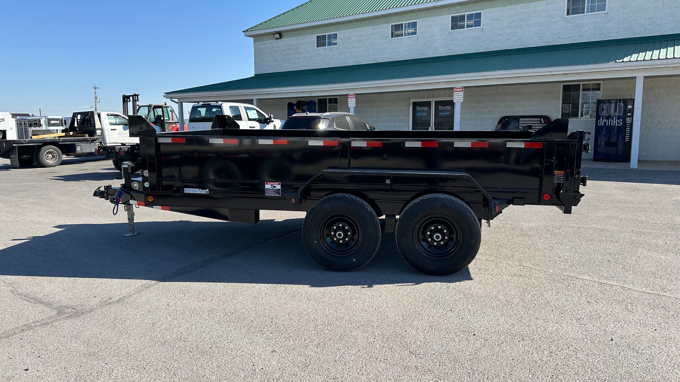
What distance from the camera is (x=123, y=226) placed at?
755cm

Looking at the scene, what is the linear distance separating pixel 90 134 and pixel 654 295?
66.8 feet

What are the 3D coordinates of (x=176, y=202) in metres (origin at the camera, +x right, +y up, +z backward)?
(-2.03, -0.14, -5.65)

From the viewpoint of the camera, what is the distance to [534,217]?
7.94 m

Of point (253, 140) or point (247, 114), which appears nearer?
point (253, 140)

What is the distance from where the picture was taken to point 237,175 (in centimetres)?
541

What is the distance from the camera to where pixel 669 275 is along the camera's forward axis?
486 cm

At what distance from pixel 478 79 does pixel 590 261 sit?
12096mm

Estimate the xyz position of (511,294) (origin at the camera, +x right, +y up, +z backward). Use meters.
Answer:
(1.66, -1.00, -4.37)

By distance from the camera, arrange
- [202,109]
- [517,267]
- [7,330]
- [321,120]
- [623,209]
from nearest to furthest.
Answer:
[7,330]
[517,267]
[623,209]
[321,120]
[202,109]

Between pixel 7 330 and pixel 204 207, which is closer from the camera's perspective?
pixel 7 330

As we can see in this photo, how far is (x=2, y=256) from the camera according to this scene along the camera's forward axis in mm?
5754

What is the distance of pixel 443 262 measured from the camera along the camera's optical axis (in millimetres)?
4781

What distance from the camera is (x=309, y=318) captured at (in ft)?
12.6

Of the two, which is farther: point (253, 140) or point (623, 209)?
point (623, 209)

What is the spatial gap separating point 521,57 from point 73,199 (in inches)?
630

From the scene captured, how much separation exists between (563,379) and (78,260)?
536 centimetres

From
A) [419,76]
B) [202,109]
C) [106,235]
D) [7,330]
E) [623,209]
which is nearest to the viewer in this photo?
[7,330]

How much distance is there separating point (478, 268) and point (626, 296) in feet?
4.73

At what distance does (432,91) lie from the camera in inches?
801

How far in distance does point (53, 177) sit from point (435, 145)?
46.9 feet

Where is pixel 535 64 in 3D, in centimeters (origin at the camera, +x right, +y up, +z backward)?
(687, 447, -1595)

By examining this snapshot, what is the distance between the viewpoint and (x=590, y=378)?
2912 millimetres
